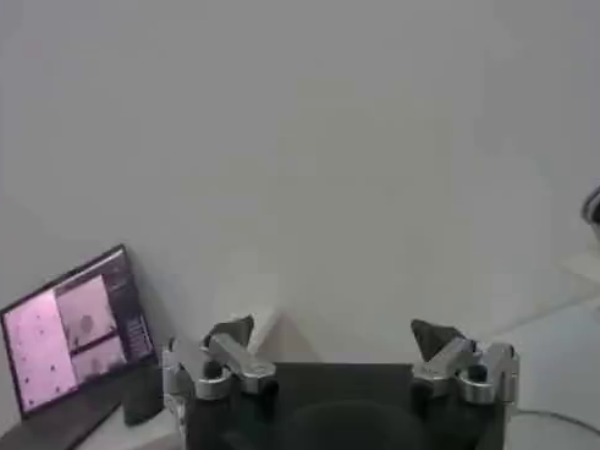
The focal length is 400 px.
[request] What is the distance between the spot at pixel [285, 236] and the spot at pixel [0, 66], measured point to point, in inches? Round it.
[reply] I get 27 inches.
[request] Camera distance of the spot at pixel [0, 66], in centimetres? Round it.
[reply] I'd estimate 83 centimetres.
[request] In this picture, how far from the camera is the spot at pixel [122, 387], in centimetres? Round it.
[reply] About 73 centimetres from the camera.
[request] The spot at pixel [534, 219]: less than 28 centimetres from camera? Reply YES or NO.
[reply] NO.
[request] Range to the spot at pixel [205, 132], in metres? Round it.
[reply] 0.75 metres.
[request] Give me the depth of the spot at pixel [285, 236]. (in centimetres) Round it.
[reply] Looks like 75 centimetres.
